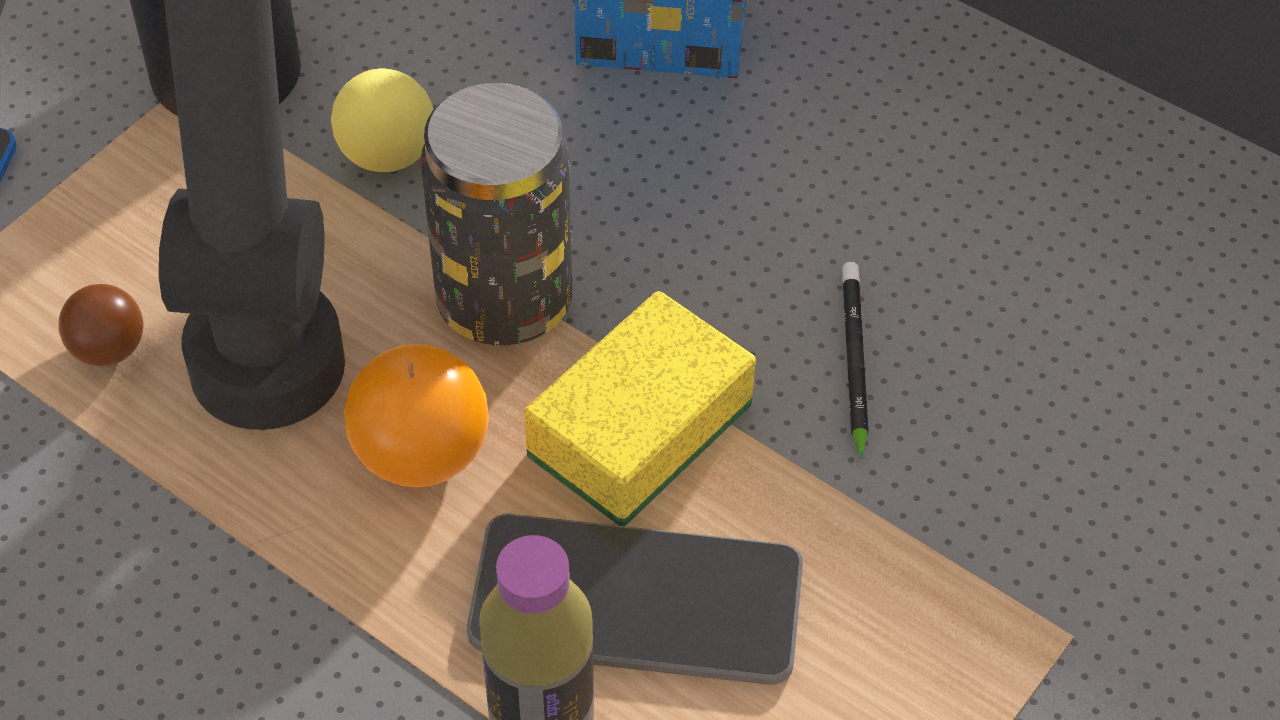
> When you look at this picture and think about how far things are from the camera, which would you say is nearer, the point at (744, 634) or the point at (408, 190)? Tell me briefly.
Closer: the point at (744, 634)
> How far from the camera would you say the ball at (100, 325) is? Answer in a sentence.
The depth is 43.1 in.
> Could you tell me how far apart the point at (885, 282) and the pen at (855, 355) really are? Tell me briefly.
approx 2.4 in
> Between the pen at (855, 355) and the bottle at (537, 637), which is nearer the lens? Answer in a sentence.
That's the bottle.
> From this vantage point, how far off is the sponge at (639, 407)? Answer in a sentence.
It's roughly 41.9 in from the lens.
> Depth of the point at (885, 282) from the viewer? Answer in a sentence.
I'd say 45.9 in.
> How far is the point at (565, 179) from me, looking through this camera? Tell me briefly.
Around 41.9 in.
